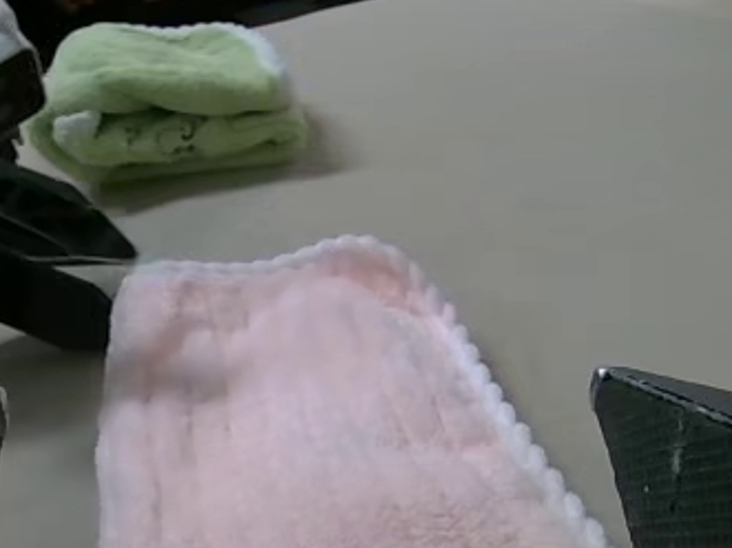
### Work out how far point (69, 306) is from the camera's viewpoint. Roughly is fine.
About 324 mm.

### distance from camera to point (366, 367)? Roughly is fine.
About 295 mm.

### How much more distant than point (673, 489) is point (299, 392)? Roughly is fine.
About 196 mm.

### Estimate the distance between the camera and point (671, 445). Roughly is fine.
About 92 mm.

### How far is point (290, 303) from me, looking through this camera? Roughly is fine.
About 329 mm.

### Point (290, 303) is how far from point (671, 445)? Roughly is fine.
About 245 mm.

### Not the pixel distance, the real one: how far is point (310, 281) from point (299, 392)? Roughly is fine.
About 61 mm.

